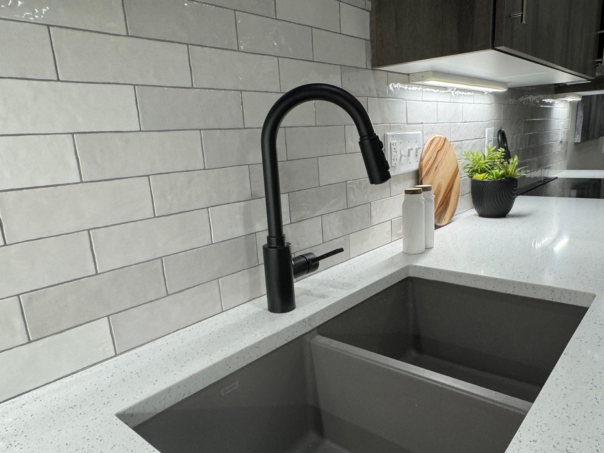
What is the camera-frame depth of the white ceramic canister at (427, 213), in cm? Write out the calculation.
Edges: (424, 185), (432, 248)
True span parallel to the image plane ≈ 19.0 cm
Span in the image = √((432 − 424)² + (248 − 185)²) = 64 px
Focal length ≈ 440 px
Depth = focal length × true span ÷ span in the image = 440 × 19.0 ÷ 64 = 130.6 cm
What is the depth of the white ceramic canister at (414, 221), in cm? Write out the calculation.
Edges: (412, 187), (413, 254)
True span parallel to the image plane ≈ 19.1 cm
Span in the image = √((413 − 412)² + (254 − 187)²) = 67 px
Depth = focal length × true span ÷ span in the image = 440 × 19.1 ÷ 67 = 125.4 cm
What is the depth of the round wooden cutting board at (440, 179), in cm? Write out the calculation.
Edges: (439, 134), (439, 226)
True span parallel to the image plane ≈ 32.5 cm
Span in the image = 226 − 134 = 92 px
Depth = focal length × true span ÷ span in the image = 440 × 32.5 ÷ 92 = 155.4 cm
